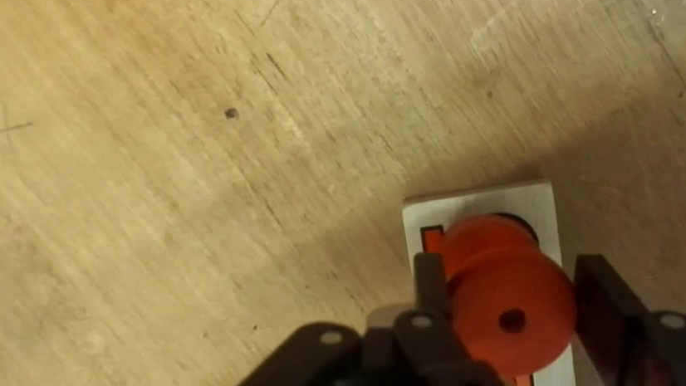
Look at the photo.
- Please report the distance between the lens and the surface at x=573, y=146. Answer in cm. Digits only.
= 21.4
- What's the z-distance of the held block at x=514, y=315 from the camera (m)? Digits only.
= 0.162
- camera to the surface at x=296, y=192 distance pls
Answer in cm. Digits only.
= 23.0
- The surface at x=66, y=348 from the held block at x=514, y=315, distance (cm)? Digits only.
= 18.2
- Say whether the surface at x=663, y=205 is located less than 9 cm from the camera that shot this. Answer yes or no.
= No.
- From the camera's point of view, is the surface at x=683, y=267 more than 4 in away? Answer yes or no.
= Yes.
